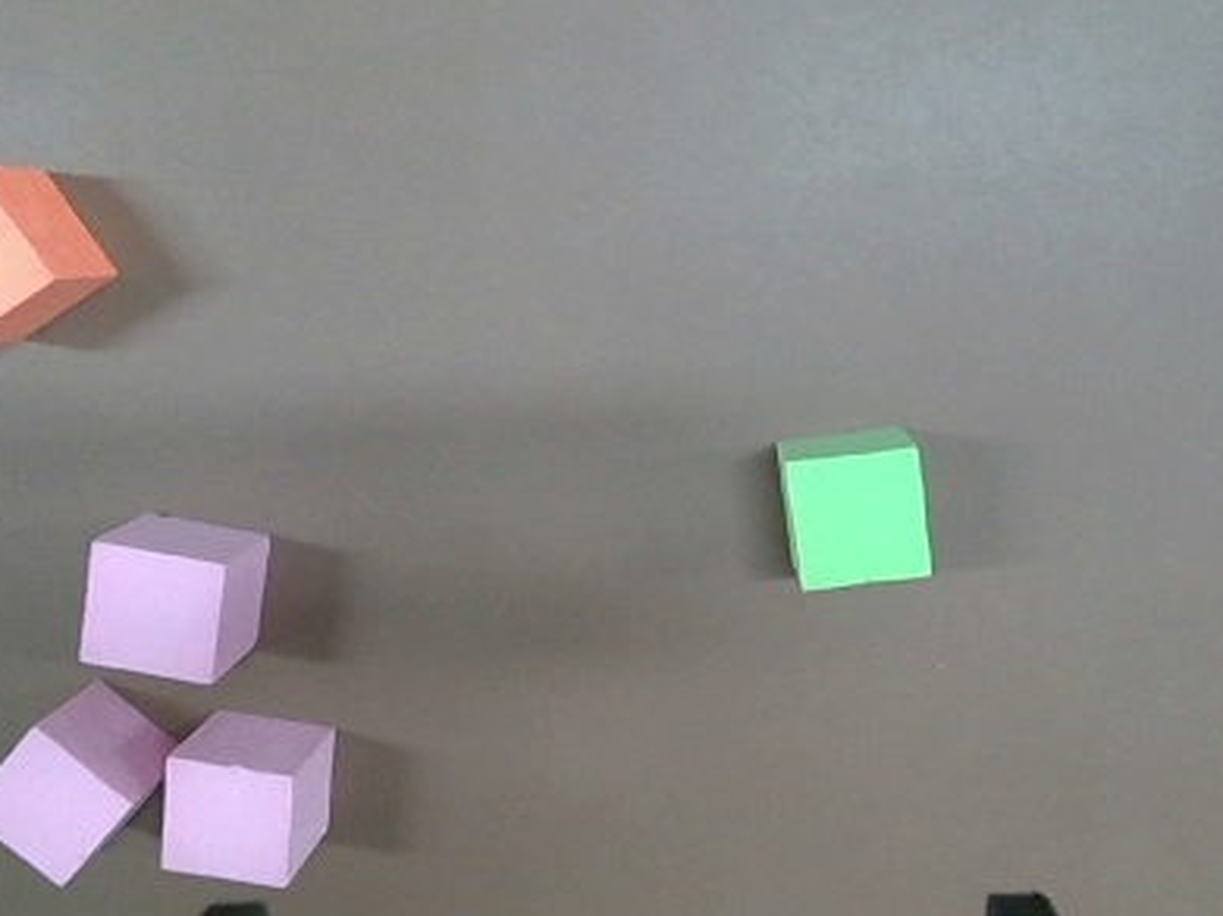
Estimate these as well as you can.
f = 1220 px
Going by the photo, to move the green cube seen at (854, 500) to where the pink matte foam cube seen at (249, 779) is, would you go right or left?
left
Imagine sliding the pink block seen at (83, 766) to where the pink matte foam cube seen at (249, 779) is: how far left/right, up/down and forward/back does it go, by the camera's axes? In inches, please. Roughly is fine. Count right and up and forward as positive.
[3, 0, 0]
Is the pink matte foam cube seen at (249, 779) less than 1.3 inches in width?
No
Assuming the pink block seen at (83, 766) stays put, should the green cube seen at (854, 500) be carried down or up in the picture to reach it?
down
